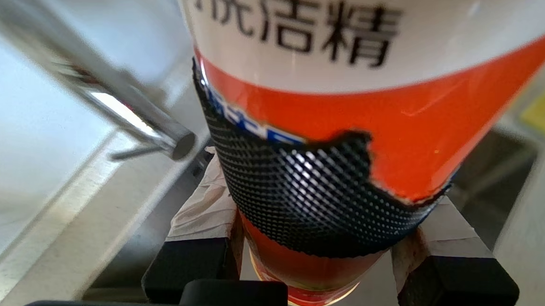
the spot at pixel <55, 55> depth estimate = 31.1 cm.
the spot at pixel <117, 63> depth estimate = 39.6 cm.
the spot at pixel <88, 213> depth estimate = 46.9 cm.
